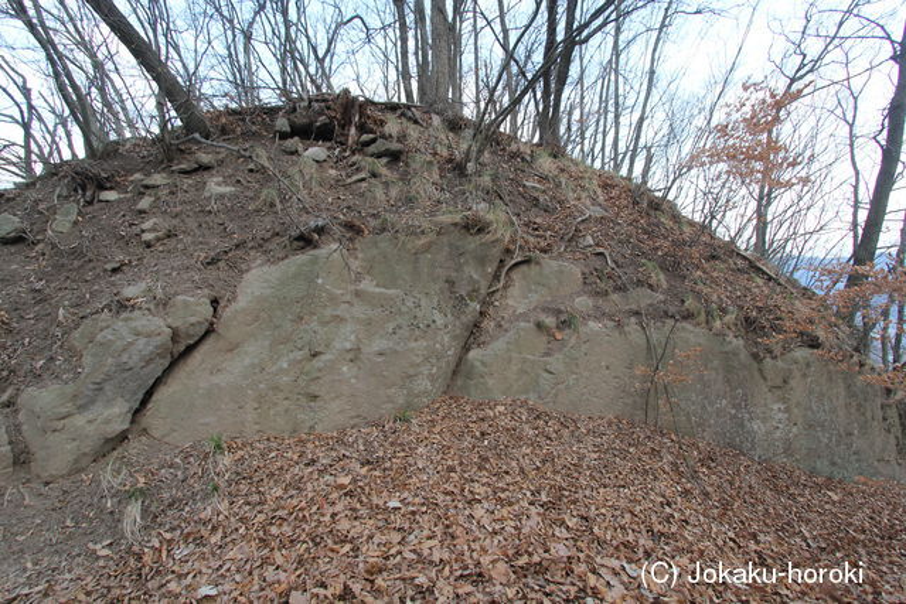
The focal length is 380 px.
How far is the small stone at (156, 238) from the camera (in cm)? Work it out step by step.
Endpoints: (140, 237), (171, 234)
True span ~ 31.0 cm
Span in the image = sqrt((171 - 140)**2 + (237 - 234)**2) = 31 px
Distance = focal length * true span / span in the image = 380 * 31.0 / 31 = 380.0 cm
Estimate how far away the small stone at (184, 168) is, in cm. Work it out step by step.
Endpoints: (171, 171), (201, 166)
True span ~ 36.2 cm
Span in the image = sqrt((201 - 171)**2 + (171 - 166)**2) = 30 px
Distance = focal length * true span / span in the image = 380 * 36.2 / 30 = 458.5 cm
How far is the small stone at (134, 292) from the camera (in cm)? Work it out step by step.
Endpoints: (119, 293), (149, 289)
True span ~ 26.4 cm
Span in the image = sqrt((149 - 119)**2 + (293 - 289)**2) = 30 px
Distance = focal length * true span / span in the image = 380 * 26.4 / 30 = 334.4 cm
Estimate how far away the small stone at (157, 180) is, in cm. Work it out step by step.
Endpoints: (140, 182), (170, 179)
True span ~ 35.9 cm
Span in the image = sqrt((170 - 140)**2 + (182 - 179)**2) = 30 px
Distance = focal length * true span / span in the image = 380 * 35.9 / 30 = 454.7 cm
